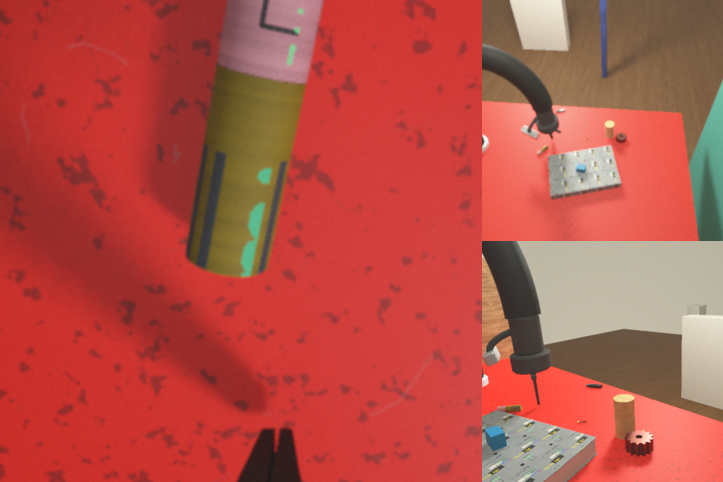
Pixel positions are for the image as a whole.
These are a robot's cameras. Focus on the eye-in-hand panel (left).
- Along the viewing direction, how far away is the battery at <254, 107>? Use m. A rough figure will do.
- The depth is 0.10 meters.
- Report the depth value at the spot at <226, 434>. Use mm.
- It's 132 millimeters away.
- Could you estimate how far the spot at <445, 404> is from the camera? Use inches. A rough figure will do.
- It's about 5 inches away.
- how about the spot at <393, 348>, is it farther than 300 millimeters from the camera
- No.
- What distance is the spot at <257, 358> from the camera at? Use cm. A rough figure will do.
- Around 13 centimeters.
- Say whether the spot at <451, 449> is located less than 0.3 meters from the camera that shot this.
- Yes.
